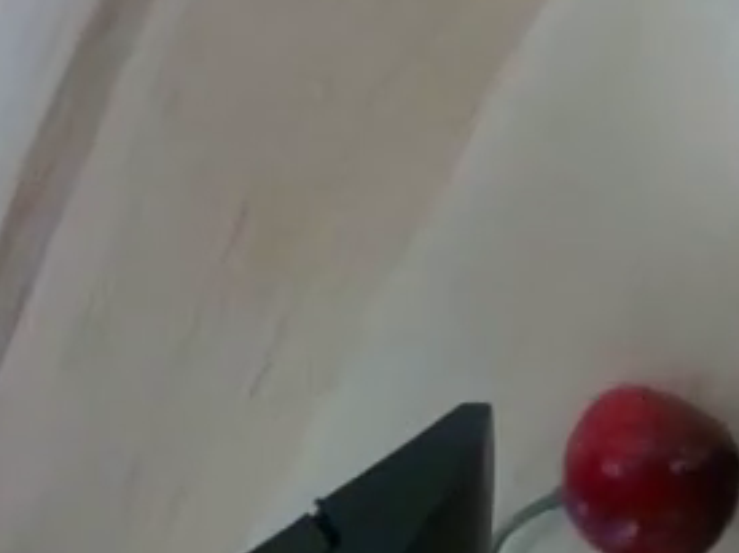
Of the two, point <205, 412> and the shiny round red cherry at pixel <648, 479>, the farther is point <205, 412>.
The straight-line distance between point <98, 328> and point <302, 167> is 1.5 inches.
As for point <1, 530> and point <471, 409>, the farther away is point <1, 530>.
